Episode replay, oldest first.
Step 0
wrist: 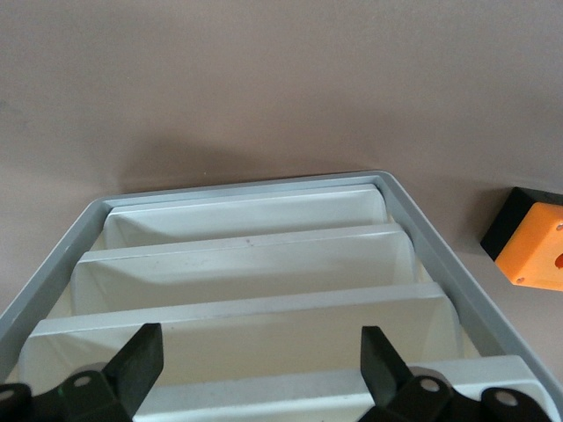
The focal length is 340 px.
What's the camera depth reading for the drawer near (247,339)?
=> ~21.0 centimetres.
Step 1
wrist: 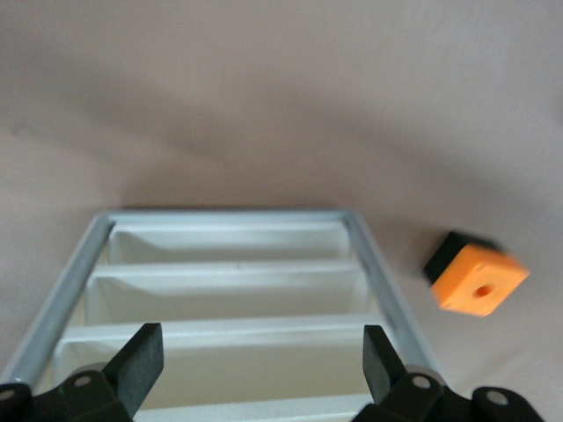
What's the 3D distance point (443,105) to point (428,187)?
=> ~9.6 centimetres.
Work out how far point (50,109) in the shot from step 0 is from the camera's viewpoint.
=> ~29.1 centimetres.
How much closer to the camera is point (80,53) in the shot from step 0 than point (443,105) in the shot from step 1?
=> 6.9 centimetres.
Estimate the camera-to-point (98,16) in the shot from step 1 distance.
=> ~27.3 centimetres.
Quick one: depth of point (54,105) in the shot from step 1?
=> ~30.9 centimetres.
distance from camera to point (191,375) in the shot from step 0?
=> ~22.0 centimetres.
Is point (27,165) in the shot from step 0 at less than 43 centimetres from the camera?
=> Yes.
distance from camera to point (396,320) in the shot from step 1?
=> ~27.8 centimetres.
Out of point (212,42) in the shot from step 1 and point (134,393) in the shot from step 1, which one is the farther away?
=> Point (212,42) in the shot from step 1.
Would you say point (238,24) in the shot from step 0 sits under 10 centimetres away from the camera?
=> No.
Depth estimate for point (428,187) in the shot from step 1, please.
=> ~39.3 centimetres.
